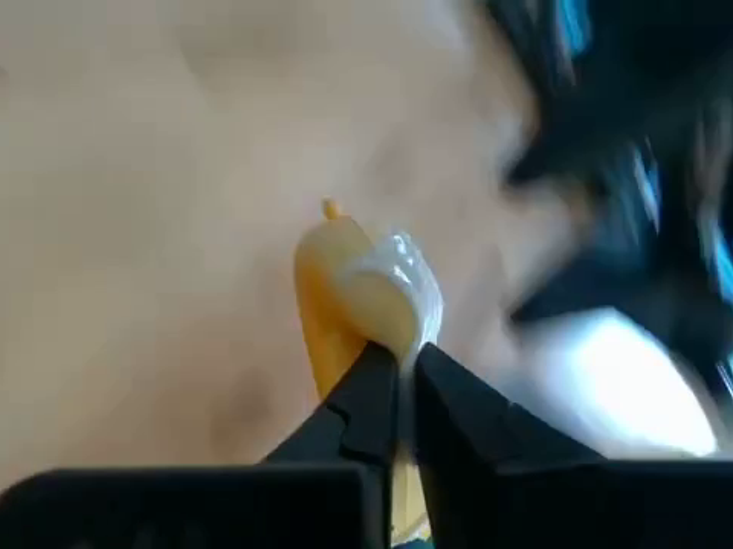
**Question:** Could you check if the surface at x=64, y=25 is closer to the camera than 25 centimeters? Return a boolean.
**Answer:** true

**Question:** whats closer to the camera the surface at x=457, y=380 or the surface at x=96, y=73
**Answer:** The nearer one is the surface at x=457, y=380.

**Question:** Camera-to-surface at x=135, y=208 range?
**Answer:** Estimated at 18.4 centimeters.

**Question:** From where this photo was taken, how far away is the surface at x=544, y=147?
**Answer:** About 12.5 centimeters from the camera.

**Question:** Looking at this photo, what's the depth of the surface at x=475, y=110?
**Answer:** The surface at x=475, y=110 sits about 39.6 centimeters away.

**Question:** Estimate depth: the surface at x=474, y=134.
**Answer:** Its depth is about 38.2 centimeters.

